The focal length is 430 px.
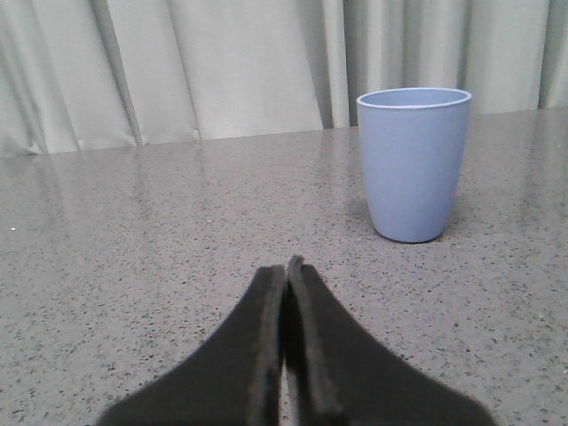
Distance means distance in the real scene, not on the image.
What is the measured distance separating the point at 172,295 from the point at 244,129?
42.3 centimetres

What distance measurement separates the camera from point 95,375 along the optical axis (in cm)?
22.4

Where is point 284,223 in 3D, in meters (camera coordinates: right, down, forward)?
(0.000, 0.026, 0.377)

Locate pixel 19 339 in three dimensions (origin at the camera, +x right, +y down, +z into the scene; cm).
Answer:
(-15.5, 8.5, 25.6)

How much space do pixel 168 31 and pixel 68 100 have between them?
175mm

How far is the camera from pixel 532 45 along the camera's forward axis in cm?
67.0

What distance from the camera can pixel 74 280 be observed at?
1.031 feet

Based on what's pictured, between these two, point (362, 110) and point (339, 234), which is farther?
point (339, 234)

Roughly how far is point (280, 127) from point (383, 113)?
40.0 cm

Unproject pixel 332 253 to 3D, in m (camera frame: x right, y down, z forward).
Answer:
(0.035, 0.045, 0.322)

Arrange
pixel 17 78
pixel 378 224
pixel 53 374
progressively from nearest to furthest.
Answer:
pixel 53 374, pixel 378 224, pixel 17 78

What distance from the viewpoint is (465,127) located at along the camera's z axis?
29.6 cm

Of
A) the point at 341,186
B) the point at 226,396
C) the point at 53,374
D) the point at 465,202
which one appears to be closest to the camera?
the point at 226,396

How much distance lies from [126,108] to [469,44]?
0.547m

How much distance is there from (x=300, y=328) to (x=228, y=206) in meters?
0.335

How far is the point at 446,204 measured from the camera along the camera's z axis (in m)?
0.317

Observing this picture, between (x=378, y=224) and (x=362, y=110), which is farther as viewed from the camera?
(x=378, y=224)

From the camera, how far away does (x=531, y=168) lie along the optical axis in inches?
17.93

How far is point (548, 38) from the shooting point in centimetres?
68.9

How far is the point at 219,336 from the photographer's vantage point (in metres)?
0.080

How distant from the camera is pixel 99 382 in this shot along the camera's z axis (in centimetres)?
22.0

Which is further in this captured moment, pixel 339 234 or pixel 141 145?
pixel 141 145

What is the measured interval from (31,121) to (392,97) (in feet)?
1.817
